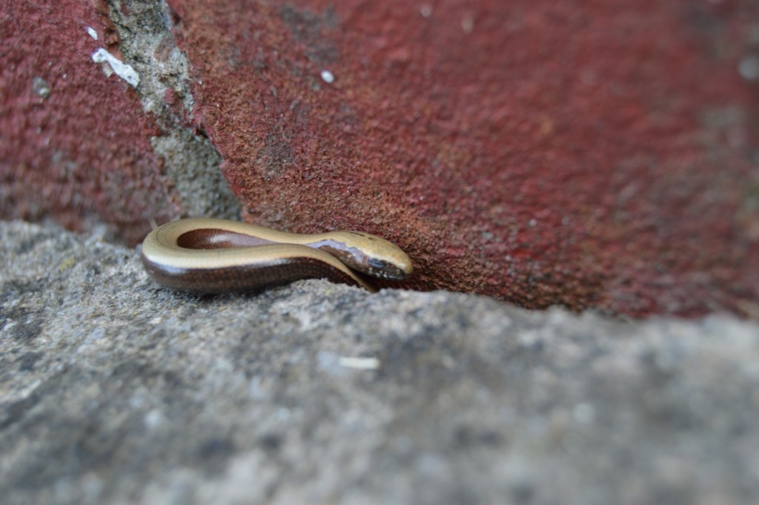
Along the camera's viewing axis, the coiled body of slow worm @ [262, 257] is 3.0 in out.
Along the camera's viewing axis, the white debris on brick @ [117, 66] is 3.3 in out.
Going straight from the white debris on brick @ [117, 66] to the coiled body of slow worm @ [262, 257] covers 1.3 in.
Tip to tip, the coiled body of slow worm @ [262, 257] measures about 1.3 in.
